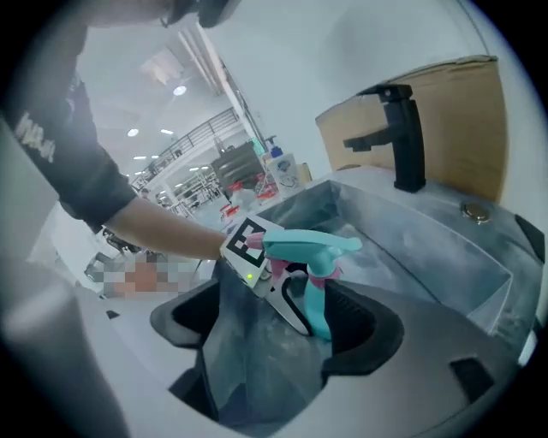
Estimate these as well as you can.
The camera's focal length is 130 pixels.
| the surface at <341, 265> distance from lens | 0.272 m |
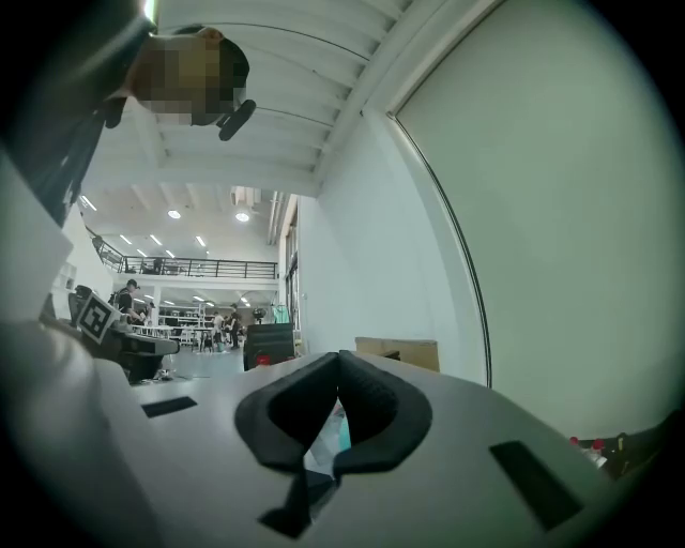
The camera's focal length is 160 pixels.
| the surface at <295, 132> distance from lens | 1.270 m |
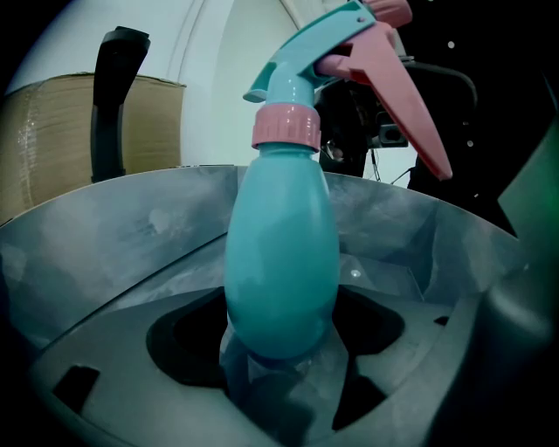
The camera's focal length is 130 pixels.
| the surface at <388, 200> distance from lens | 0.163 m |
